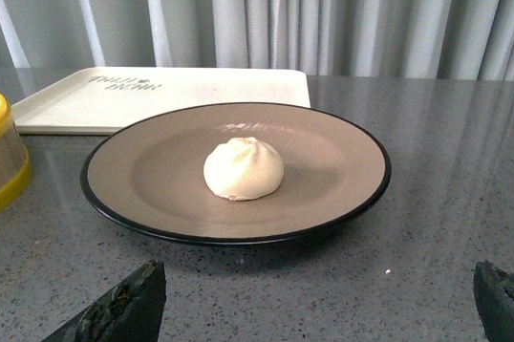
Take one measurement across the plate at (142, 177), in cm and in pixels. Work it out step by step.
True size ~ 21.0 cm
Edges: (81, 174), (390, 174)
Size in pixels = 390 - 81 = 309 px
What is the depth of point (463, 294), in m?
0.231
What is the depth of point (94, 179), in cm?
25.4
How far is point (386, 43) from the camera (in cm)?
67.4
